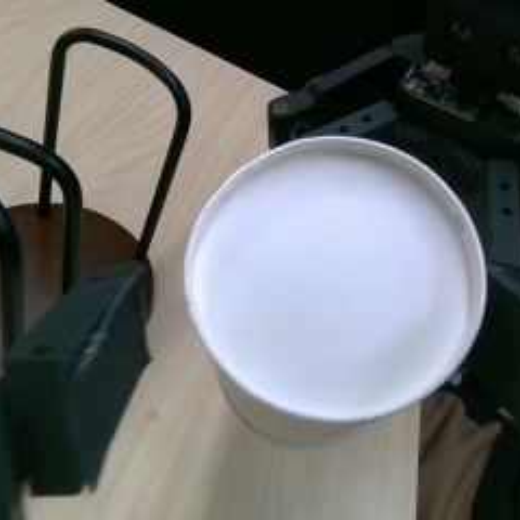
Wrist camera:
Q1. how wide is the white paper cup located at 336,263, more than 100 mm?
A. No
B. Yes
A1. A.

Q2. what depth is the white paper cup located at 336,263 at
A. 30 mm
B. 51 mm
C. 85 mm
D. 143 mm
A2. C.

